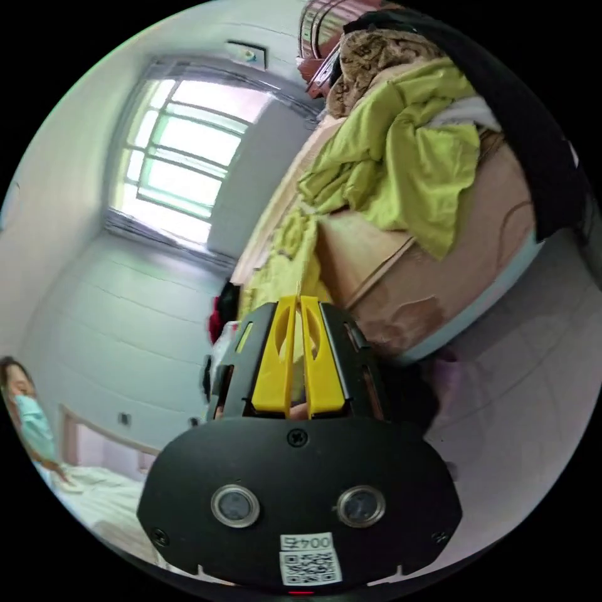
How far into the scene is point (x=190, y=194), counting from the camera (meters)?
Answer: 2.3 m
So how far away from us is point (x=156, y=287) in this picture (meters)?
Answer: 2.3 m
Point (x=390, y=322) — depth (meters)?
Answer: 0.3 m
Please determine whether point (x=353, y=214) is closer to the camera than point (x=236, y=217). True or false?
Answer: true
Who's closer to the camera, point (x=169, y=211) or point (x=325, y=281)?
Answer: point (x=325, y=281)
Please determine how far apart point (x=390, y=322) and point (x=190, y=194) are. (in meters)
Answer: 3.5 m
